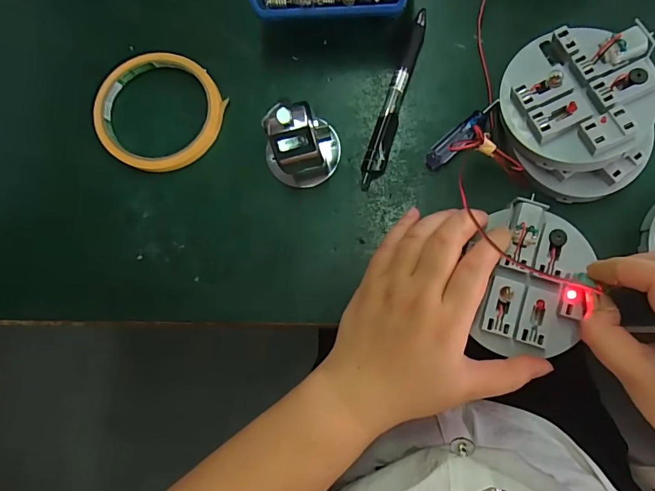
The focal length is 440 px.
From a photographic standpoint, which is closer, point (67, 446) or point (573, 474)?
point (573, 474)

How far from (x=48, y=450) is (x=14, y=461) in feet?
0.20

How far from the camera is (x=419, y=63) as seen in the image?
33.3 cm

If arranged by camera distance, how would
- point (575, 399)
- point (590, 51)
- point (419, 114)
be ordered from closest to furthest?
point (590, 51) < point (419, 114) < point (575, 399)

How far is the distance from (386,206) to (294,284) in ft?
0.29

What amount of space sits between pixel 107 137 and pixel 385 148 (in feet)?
0.67

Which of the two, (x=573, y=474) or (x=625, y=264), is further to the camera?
(x=573, y=474)

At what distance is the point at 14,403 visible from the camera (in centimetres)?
109.3

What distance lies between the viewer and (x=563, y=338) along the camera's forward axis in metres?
0.28

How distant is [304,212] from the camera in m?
0.33

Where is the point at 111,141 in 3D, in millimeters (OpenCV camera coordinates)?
(-155, -78, 352)

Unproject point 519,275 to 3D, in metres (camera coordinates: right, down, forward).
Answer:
(0.131, 0.020, 0.281)

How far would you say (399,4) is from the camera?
0.966ft

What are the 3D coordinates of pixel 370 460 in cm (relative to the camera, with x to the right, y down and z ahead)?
(3.8, 17.8, 36.6)

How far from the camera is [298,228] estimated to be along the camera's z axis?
1.093 feet

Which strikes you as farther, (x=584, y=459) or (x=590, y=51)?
(x=584, y=459)

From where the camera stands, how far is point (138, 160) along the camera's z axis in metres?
0.35

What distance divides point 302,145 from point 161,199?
0.12 meters

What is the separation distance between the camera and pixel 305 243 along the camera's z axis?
0.33 m

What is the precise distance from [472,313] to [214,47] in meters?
0.28

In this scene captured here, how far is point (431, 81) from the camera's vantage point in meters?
0.33

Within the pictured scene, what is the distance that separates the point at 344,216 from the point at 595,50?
0.21 m

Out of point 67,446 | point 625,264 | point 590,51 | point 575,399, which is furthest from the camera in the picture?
point 67,446
